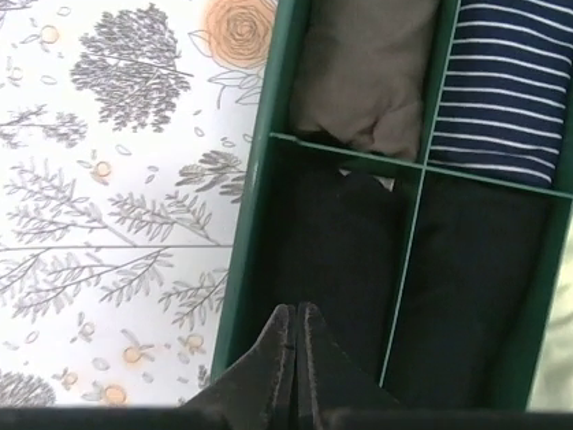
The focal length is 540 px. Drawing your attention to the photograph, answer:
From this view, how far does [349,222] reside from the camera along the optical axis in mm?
208

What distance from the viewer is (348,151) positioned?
0.671ft

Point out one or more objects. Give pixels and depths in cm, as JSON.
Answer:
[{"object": "green divided tray", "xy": [263, 188], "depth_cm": 19.9}]

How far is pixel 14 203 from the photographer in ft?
0.93

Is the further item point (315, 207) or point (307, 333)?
point (315, 207)

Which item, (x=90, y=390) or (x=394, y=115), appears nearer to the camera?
(x=394, y=115)

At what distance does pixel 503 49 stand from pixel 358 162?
7.3 cm

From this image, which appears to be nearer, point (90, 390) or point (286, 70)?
point (286, 70)

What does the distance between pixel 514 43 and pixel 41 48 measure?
0.23m

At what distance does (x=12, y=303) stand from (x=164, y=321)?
0.08 metres

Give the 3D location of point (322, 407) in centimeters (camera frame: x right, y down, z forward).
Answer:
(0.5, 2.8, 7.8)

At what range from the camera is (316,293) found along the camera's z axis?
20.7 centimetres

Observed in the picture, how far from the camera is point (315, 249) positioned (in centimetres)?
20.7

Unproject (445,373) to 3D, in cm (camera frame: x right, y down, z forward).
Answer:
(6.6, 6.6, 21.8)

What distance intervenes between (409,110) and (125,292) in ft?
0.56

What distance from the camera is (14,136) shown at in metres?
0.28

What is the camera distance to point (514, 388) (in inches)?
8.49

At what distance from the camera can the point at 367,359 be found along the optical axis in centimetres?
20.8
